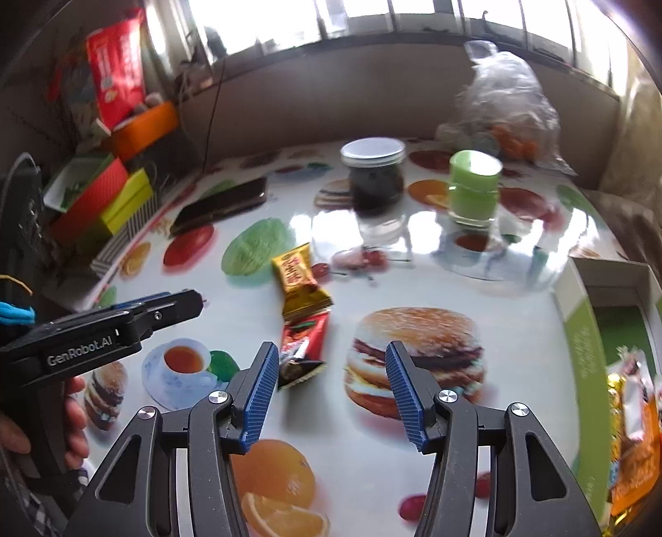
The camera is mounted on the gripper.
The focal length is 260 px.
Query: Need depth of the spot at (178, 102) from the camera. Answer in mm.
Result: The spot at (178, 102) sits about 433 mm away.
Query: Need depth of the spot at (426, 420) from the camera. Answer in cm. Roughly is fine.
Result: Maybe 7 cm.
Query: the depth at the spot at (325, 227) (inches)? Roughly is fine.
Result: That's 10 in.
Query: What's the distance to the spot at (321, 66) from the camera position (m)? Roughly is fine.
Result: Somewhere near 0.36 m.
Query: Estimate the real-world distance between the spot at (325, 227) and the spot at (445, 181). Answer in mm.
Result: ~171 mm
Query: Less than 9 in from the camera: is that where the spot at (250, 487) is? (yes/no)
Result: yes
